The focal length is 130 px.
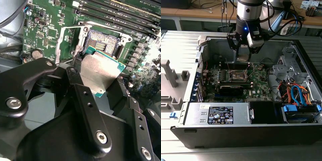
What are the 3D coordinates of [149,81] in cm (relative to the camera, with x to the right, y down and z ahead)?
(15.5, 0.3, 28.8)

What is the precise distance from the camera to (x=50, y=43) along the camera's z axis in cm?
25.4

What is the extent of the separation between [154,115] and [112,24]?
17.4cm

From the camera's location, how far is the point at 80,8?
213mm

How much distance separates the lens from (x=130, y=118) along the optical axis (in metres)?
0.09

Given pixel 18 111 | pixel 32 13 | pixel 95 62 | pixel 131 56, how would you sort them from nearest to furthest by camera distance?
1. pixel 18 111
2. pixel 95 62
3. pixel 32 13
4. pixel 131 56

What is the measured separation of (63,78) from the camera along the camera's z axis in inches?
4.49

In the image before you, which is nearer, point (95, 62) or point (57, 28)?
point (95, 62)

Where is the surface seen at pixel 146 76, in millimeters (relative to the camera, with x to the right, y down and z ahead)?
(144, -8, 281)

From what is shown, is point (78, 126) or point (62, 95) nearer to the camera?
point (78, 126)

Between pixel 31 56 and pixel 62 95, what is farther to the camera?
pixel 31 56

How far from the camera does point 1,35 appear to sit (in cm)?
26.4

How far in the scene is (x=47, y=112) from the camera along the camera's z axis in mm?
296

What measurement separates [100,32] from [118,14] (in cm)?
4.0

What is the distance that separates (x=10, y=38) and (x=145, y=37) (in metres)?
0.26

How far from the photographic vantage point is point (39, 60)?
10.8 cm

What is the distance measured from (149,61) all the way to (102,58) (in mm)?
174

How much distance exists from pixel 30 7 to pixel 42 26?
0.03 metres

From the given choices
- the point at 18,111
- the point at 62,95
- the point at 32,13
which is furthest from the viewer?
the point at 32,13

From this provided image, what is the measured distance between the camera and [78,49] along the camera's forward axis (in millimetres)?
247

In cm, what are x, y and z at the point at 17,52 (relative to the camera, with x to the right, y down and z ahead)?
(-13.2, -5.9, 28.3)

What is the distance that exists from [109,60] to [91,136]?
3.58 inches

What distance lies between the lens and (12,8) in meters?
0.24
